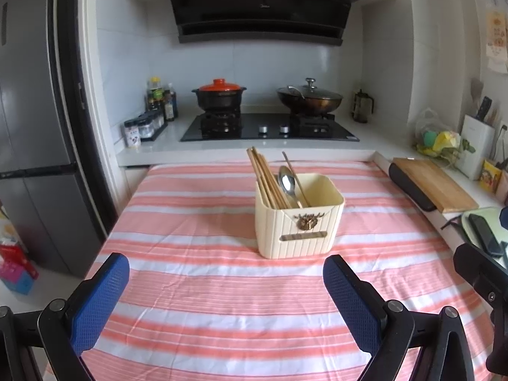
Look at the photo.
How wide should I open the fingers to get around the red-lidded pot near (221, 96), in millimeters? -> My estimate is 200 mm.
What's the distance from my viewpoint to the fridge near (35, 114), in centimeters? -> Roughly 69.3 cm from the viewpoint.
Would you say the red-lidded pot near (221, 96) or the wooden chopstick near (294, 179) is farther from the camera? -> The red-lidded pot, I'd say.
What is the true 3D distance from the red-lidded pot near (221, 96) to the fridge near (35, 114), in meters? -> It comes to 0.823 m.
